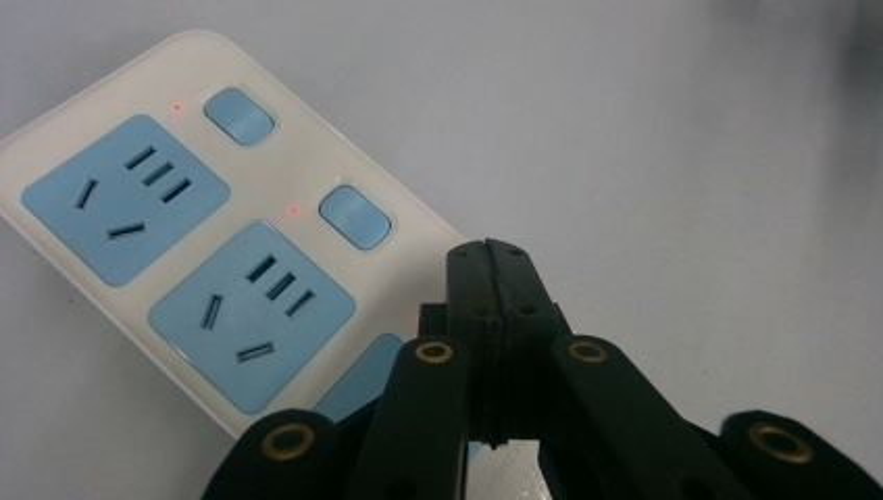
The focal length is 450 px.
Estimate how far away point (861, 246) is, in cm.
17.7
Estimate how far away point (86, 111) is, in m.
0.112
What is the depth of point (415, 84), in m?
0.167
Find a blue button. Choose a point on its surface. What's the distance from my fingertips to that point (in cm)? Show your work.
Where the fingertips would meet: at (480, 280), depth ≈ 11.4 cm
Blue button: at (238, 115), depth ≈ 11.9 cm
Ahead = object depth - fingertip depth = 11.9 - 11.4 = 0.5 cm
Right of the fingertips ≈ -6.3 cm
Down from the fingertips ≈ -4.3 cm
Straight-line distance = sqrt(ahead^2 + right^2 + down^2) = sqrt(0.5^2 + (-6.3)^2 + (-4.3)^2) = 7.6 cm
